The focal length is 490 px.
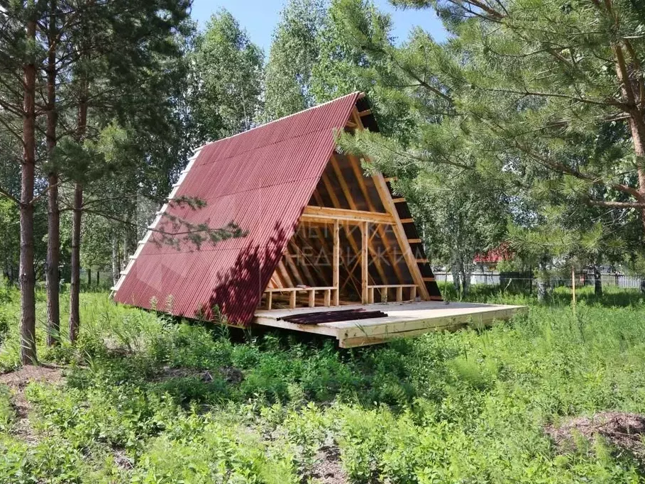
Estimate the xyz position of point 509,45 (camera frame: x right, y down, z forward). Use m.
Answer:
(1.44, -1.52, 3.84)

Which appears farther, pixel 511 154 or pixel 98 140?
pixel 98 140

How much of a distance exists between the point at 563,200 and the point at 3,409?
18.0 feet

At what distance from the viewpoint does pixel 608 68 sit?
433 cm

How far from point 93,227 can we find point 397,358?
18.6 meters

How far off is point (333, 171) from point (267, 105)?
12.0 meters

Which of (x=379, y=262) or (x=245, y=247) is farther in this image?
(x=379, y=262)

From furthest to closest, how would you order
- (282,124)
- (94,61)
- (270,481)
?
1. (282,124)
2. (94,61)
3. (270,481)

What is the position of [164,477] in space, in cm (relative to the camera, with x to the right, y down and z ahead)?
(-110, 165, 346)

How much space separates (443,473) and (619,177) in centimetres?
283

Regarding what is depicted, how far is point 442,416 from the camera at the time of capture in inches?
183

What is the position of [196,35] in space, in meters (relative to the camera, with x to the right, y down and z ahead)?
(-5.92, -9.71, 23.25)

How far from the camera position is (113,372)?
605 cm

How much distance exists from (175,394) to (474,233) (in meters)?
13.3

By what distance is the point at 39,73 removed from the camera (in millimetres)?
7715

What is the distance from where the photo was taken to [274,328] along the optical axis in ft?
28.4

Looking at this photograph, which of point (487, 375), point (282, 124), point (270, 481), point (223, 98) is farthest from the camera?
point (223, 98)

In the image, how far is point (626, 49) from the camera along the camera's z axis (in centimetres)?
370

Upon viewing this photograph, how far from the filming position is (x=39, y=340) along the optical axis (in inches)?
309

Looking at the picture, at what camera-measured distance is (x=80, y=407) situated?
499 cm

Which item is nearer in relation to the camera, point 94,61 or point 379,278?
point 94,61

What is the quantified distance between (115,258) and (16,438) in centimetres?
1877

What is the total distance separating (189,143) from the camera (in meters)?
23.5
